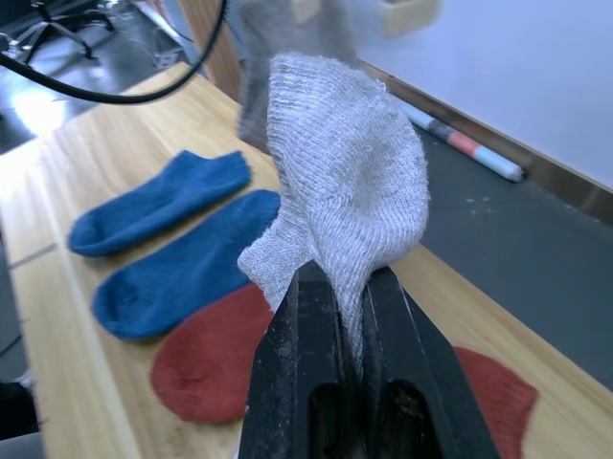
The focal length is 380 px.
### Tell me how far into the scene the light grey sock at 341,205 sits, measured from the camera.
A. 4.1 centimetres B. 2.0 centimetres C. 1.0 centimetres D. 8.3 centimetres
D.

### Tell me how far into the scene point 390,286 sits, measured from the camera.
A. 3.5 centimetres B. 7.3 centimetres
B.

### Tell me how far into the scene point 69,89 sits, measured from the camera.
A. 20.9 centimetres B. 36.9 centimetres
A.

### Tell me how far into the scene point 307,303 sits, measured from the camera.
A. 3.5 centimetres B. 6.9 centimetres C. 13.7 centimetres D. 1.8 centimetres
B.

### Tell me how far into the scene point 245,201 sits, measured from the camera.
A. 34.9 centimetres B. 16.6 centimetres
A.

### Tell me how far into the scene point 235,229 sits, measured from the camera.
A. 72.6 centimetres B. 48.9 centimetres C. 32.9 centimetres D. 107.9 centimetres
C.

